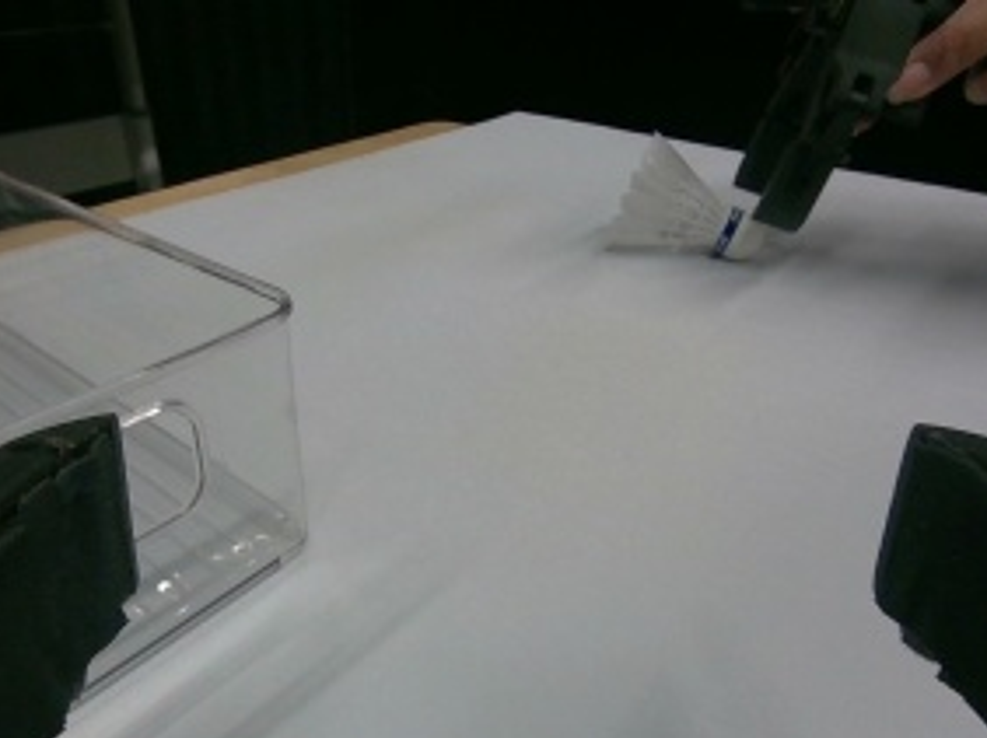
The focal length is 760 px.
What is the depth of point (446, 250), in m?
0.429
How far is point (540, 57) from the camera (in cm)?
92.1
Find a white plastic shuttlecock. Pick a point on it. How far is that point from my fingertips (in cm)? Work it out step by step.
Where the fingertips would meet: at (498, 470), depth ~ 11.4 cm
White plastic shuttlecock: at (677, 218), depth ~ 41.7 cm
Ahead = object depth - fingertip depth = 41.7 - 11.4 = 30.3 cm
Right of the fingertips ~ 12.4 cm
Down from the fingertips ~ -11.9 cm
Distance = sqrt(ahead**2 + right**2 + down**2) = sqrt(30.3**2 + 12.4**2 + (-11.9)**2) = 34.8 cm
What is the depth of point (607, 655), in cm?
19.4
